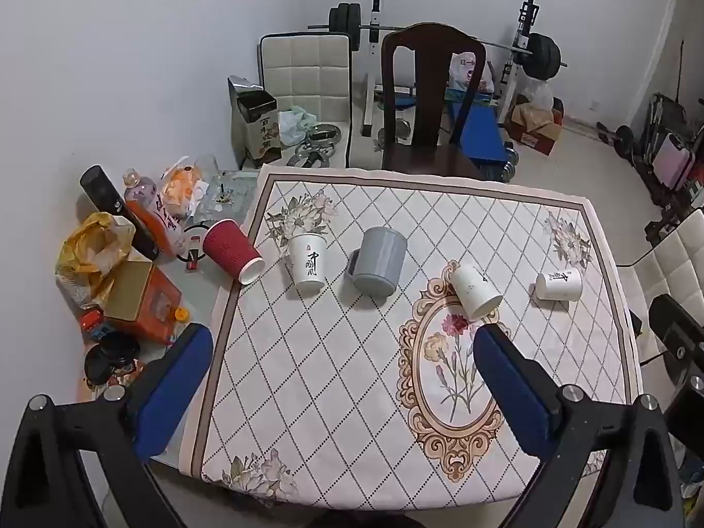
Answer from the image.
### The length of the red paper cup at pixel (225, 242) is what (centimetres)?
Approx. 13.0 cm

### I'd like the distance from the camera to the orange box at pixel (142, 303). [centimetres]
Approx. 43.9 cm

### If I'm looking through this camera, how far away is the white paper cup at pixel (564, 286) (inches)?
Approx. 19.7 in

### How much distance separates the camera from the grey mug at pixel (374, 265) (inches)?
Approx. 20.4 in

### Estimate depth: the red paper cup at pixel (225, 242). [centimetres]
Approx. 55.4 cm

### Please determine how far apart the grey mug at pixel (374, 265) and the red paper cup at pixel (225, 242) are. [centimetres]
Approx. 27.2 cm

